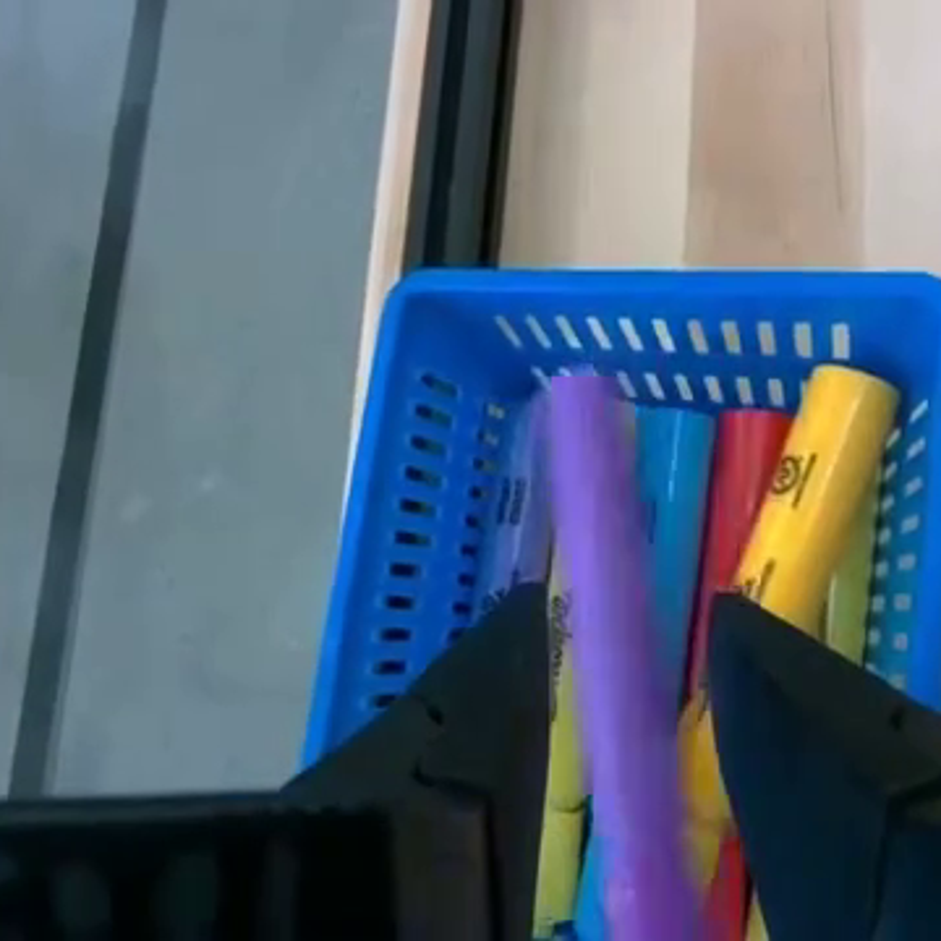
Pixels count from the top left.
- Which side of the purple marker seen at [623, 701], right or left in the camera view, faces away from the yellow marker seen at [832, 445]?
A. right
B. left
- B
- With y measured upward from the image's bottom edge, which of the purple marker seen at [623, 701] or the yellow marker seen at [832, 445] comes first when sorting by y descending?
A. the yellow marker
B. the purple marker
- A
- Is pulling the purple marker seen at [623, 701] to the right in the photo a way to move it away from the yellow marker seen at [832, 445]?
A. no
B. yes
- A
